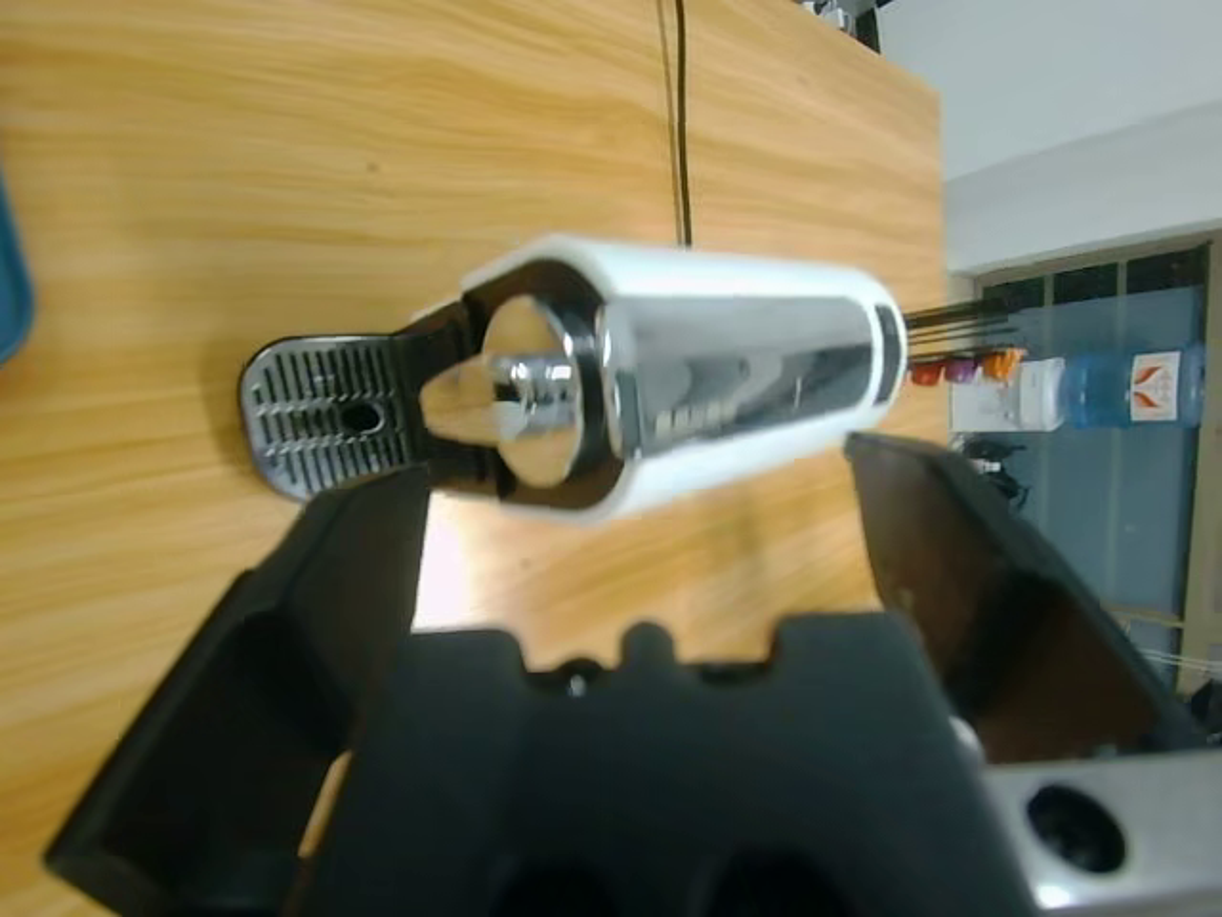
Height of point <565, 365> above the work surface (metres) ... 0.193
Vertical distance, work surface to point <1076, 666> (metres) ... 0.332
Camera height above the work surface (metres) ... 0.344
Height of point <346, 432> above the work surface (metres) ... 0.026
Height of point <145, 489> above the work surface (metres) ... 0.000
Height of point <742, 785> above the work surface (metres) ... 0.319
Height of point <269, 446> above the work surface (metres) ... 0.026
